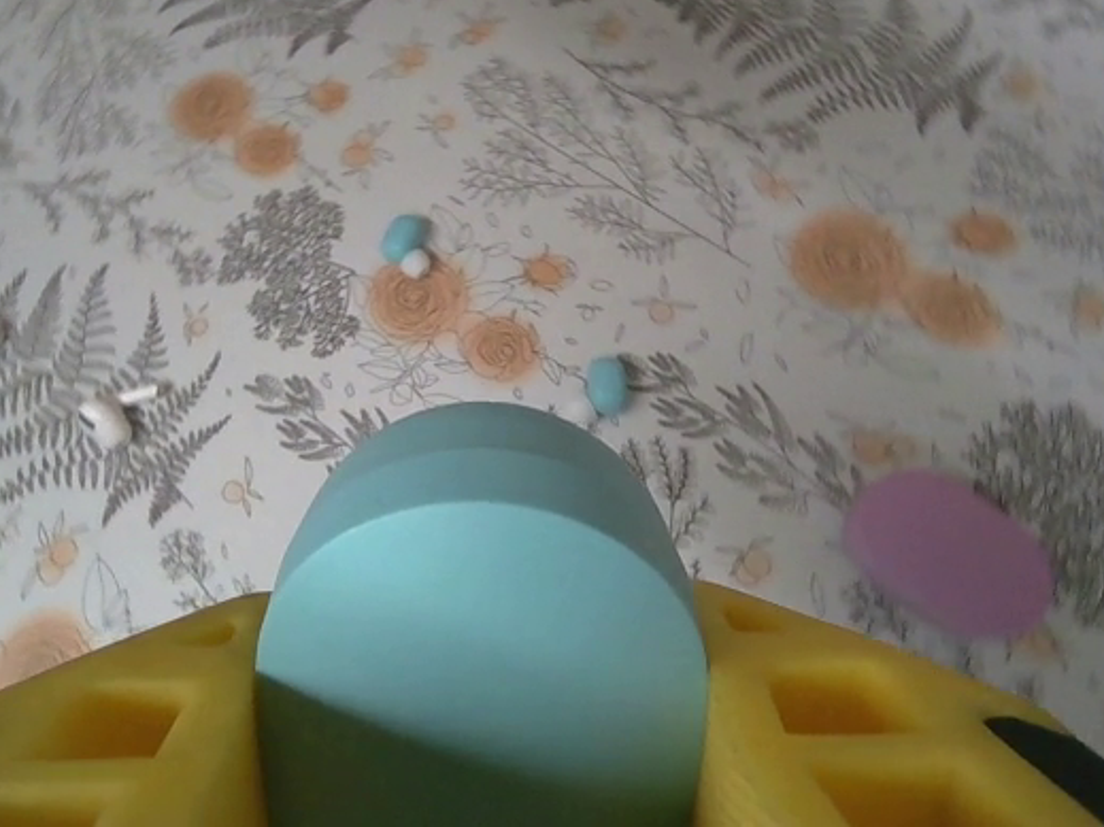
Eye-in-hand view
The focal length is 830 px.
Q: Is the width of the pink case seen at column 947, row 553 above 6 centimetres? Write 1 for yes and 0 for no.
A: 0
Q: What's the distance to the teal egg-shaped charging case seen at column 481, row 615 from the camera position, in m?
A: The depth is 0.070 metres.
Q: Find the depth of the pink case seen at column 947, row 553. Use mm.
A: I'd estimate 258 millimetres.
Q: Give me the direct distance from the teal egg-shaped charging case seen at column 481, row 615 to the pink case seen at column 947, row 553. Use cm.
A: Somewhere around 24.6 centimetres.
